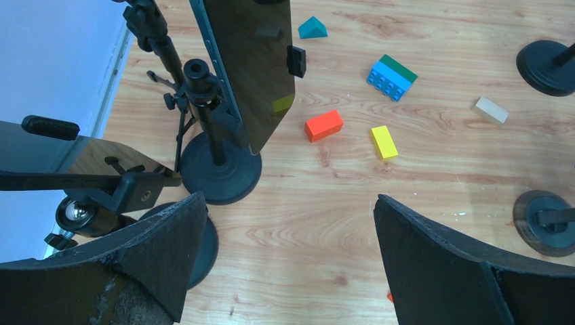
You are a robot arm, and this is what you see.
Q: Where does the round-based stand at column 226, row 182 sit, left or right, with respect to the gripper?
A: left
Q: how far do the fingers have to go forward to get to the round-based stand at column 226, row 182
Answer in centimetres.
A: 14.6
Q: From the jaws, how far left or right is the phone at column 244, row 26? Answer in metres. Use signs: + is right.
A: -0.024
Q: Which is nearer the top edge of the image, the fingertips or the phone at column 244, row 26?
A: the phone at column 244, row 26
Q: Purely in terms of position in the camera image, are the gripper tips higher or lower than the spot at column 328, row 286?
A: higher
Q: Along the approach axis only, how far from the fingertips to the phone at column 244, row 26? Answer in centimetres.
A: 7.1
